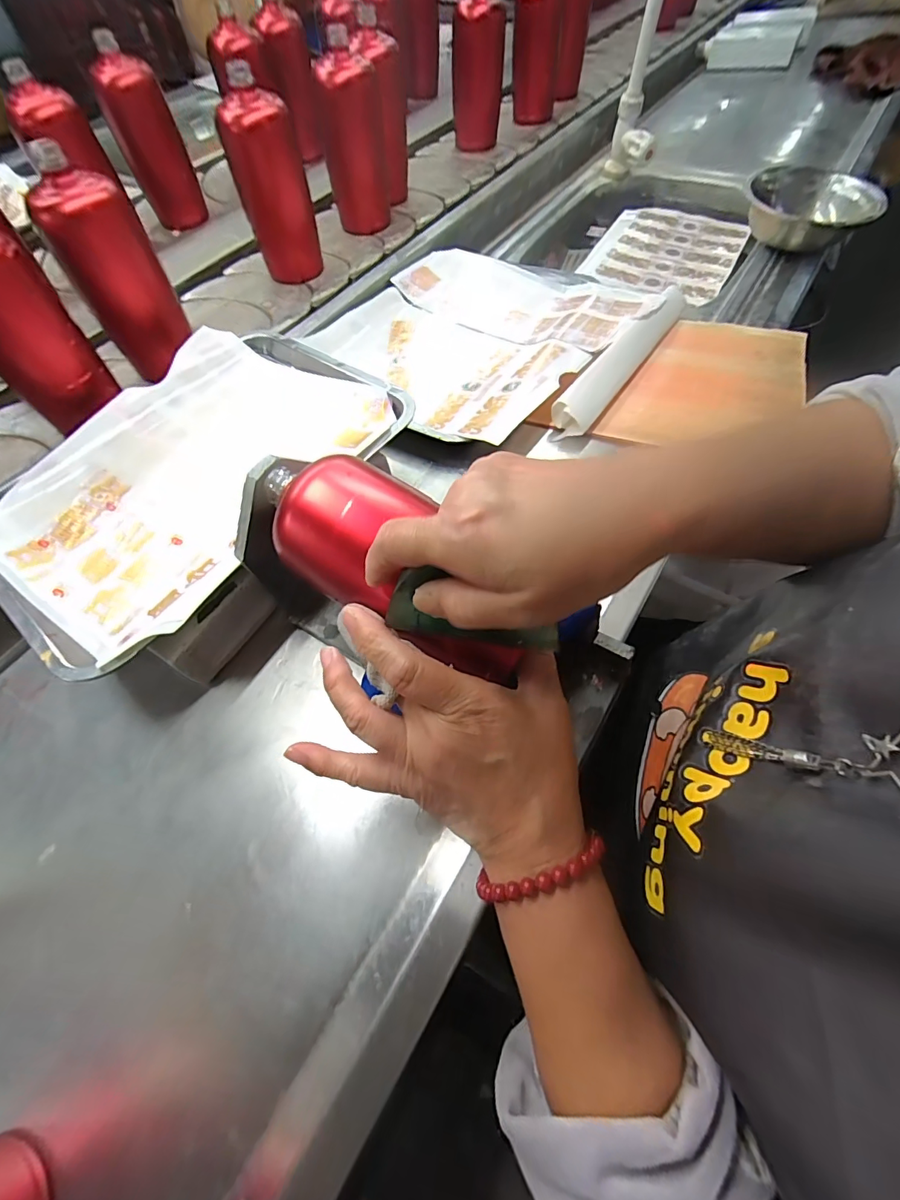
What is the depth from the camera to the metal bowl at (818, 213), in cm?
62.1
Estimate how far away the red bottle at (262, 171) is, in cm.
57.1
